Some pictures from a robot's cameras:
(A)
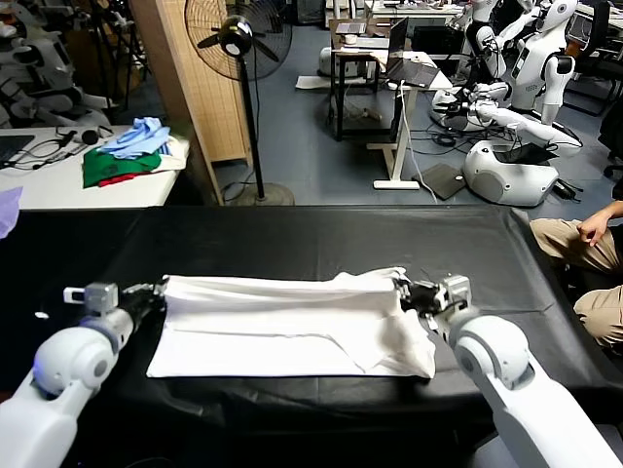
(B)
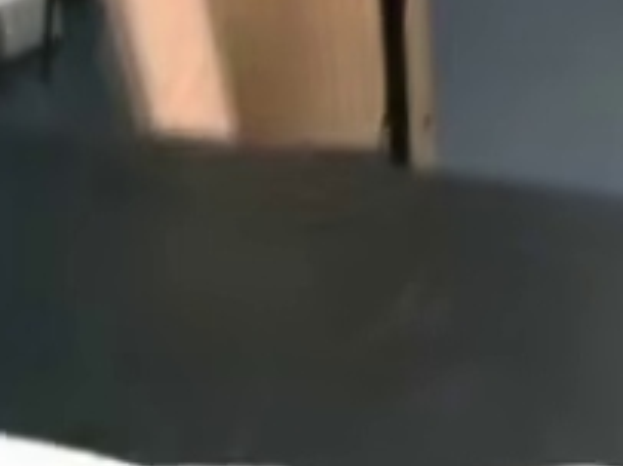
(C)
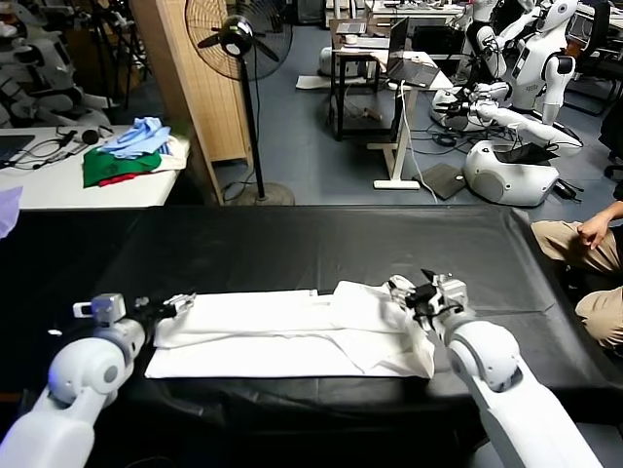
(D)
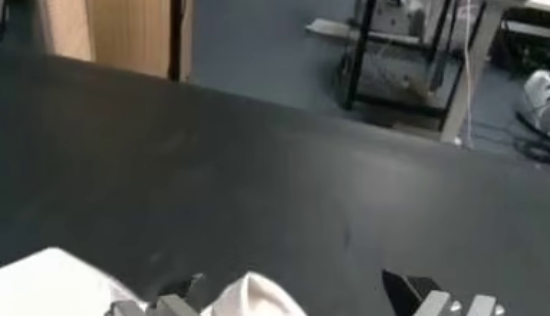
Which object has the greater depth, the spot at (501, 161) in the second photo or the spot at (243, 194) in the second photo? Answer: the spot at (501, 161) in the second photo
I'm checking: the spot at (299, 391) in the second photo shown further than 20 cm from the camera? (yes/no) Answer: yes
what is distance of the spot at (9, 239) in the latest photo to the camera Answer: 33.0 cm
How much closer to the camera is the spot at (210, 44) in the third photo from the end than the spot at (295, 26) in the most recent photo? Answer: 204.0 cm
